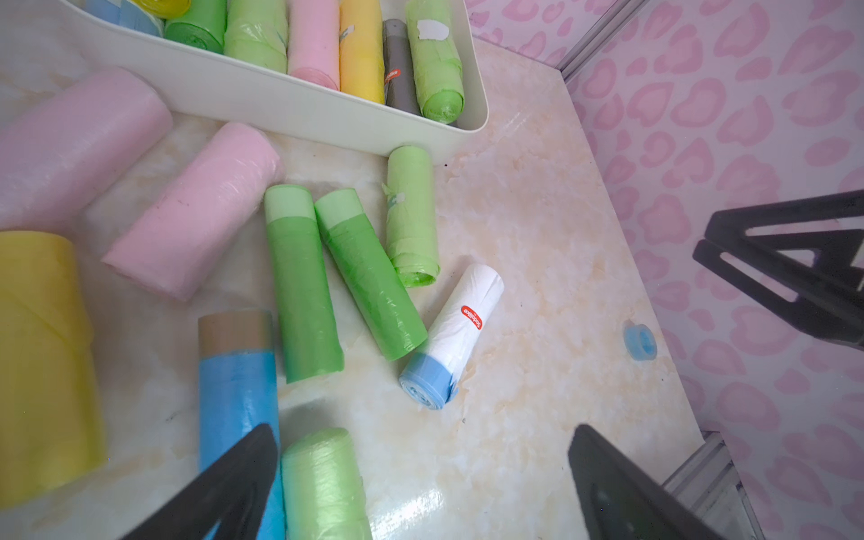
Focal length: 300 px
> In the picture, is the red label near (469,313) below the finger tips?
Nope
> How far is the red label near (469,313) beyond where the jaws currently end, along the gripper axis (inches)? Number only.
7.0
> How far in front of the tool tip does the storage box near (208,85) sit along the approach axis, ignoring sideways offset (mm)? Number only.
202
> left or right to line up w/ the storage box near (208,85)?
left
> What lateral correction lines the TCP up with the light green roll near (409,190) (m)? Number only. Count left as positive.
0.013
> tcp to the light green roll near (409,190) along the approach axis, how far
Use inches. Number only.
9.4
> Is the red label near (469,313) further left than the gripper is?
Nope
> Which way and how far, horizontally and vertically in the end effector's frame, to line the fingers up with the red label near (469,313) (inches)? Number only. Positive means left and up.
(-1.8, -3.1)
